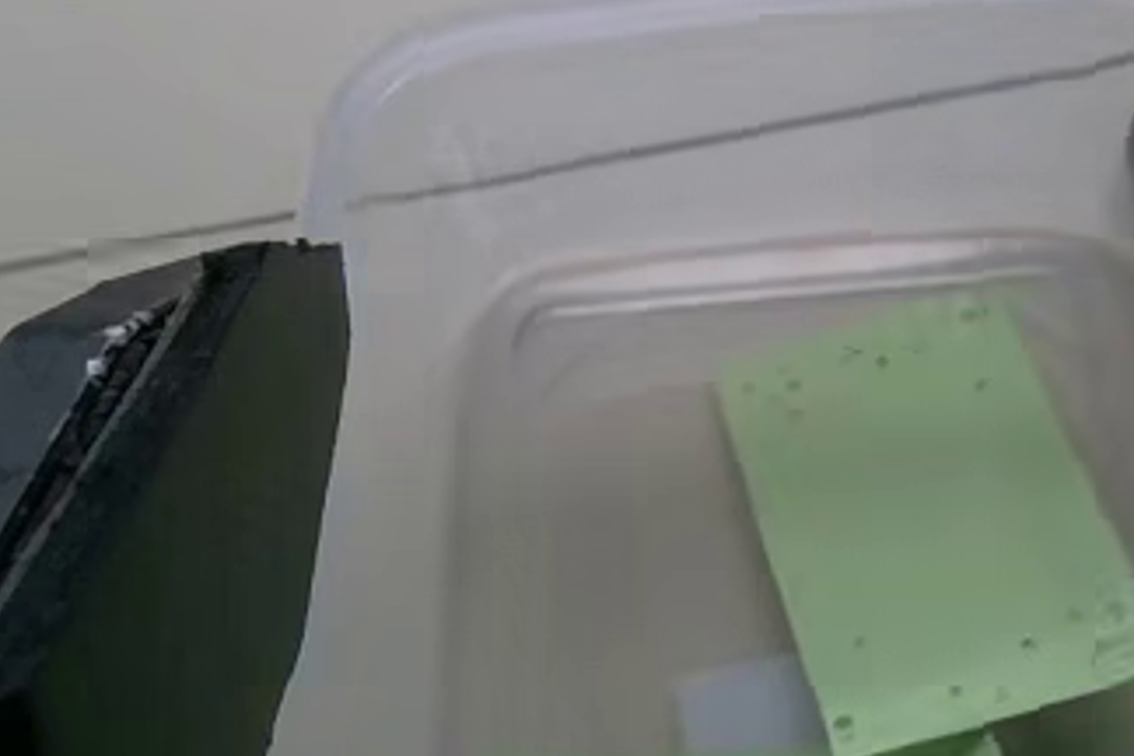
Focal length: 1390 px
Q1. Across, is the plain green slip at pixel (946, 523) bigger than 9.5 cm? Reply YES or NO.
A1. NO.

